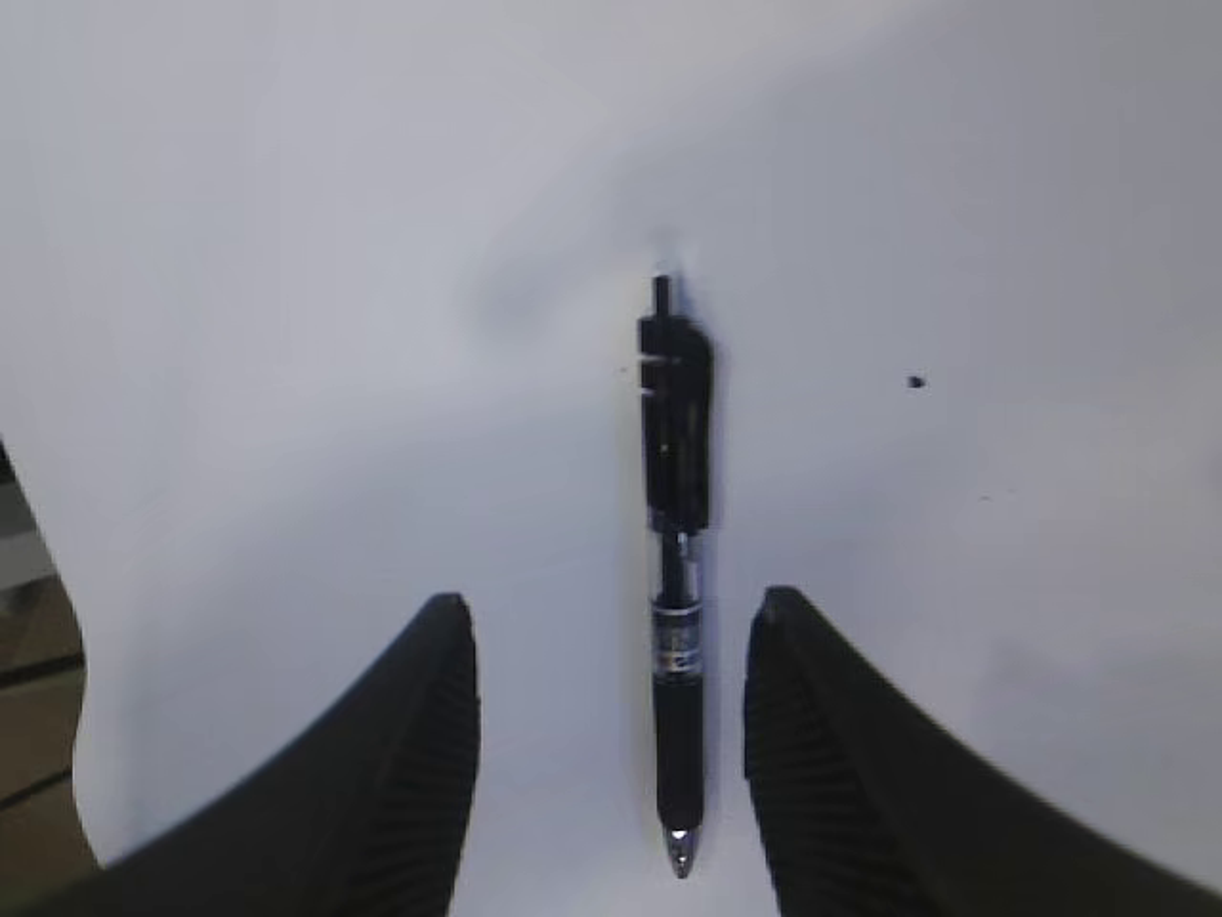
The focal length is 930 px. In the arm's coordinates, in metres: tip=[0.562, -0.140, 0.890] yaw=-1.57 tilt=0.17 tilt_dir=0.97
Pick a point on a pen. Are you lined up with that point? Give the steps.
Pen: at (676, 354)
Where the gripper would land: (653, 409)
Error right in the image ~ 0.004 m
Error up in the image ~ 0.012 m
Image right, in the arm's axes = (cos(yaw), sin(yaw)) = (cos(-1.57), sin(-1.57)) = (0.001, -1.000)
Image up, in the arm's axes = (-sin(yaw), cos(yaw)) = (1.000, 0.001)
Move = error right * image right + error up * image up = 0.004 * (0.001, -1.000) + 0.012 * (1.000, 0.001) = (0.012, -0.004) m
Goal = tip + move = (0.562, -0.140) + (0.012, -0.004) = (0.574, -0.144) m
Length of the move = sqrt(0.012**2 + (-0.004)**2) = 0.013 m
Lined up (within 0.02 m)? 0.013 < 0.02, so yes
